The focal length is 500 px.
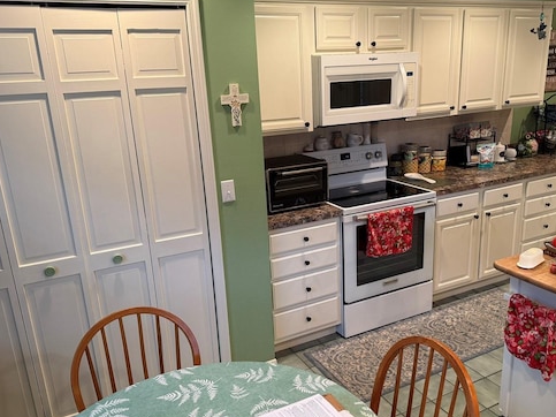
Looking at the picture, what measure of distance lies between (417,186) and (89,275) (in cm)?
226

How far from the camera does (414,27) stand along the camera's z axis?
3.47 metres

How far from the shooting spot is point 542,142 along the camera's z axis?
176 inches

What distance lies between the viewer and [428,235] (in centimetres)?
341

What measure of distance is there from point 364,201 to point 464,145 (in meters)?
1.36

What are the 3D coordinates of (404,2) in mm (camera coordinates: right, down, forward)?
(864, -1396, 3386)

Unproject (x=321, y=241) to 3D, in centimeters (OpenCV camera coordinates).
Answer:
(27, 21, 308)

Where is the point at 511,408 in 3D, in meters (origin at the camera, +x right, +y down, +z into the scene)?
(1.15, 0.98, 2.32)

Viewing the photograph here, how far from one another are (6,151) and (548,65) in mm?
4469

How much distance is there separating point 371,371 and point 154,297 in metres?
1.35

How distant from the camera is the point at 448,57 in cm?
364

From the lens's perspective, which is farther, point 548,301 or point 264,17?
point 264,17

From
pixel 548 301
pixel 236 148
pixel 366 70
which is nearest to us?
pixel 548 301

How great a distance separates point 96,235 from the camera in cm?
240

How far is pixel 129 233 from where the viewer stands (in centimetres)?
246

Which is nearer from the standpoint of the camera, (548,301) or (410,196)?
(548,301)

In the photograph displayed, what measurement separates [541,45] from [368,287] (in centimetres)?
254

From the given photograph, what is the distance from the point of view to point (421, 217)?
3372 mm

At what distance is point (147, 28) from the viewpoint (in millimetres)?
2304

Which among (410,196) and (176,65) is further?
(410,196)

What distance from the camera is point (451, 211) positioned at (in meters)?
3.52

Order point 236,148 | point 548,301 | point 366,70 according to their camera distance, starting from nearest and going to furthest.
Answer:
point 548,301, point 236,148, point 366,70

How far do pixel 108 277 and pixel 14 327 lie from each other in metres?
0.46
